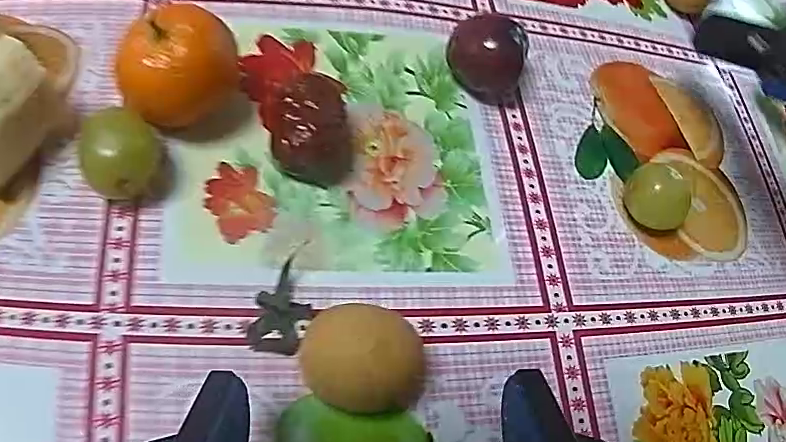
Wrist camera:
### Interpolating halfway from the small tan round fruit seen at x=362, y=356 toward the green fruit seen at x=117, y=149, is the new point to the left or right of where you started?
Left

### Turn the picture a full 360 degrees. Is the small tan round fruit seen at x=362, y=356 now to the right or left of the green fruit seen at x=117, y=149?
Right

